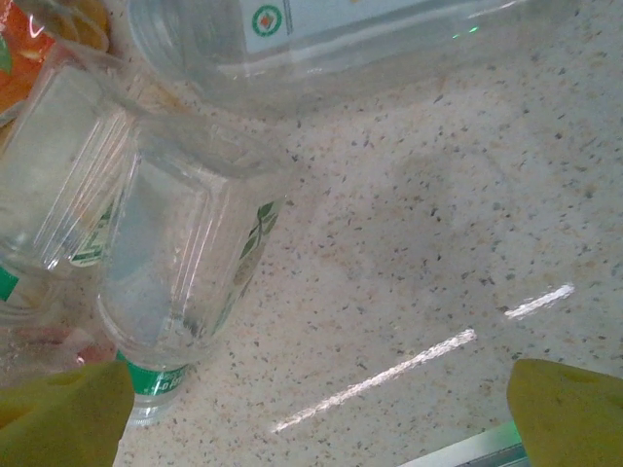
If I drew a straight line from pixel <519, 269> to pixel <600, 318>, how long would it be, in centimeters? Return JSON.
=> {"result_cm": 4.0}
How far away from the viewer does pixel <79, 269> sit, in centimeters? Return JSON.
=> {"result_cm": 19.4}
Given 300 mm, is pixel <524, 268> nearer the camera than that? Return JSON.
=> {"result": true}
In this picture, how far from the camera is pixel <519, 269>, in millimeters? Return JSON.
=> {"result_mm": 173}
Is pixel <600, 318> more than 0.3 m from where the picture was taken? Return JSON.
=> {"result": false}
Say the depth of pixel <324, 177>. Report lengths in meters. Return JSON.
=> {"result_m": 0.190}
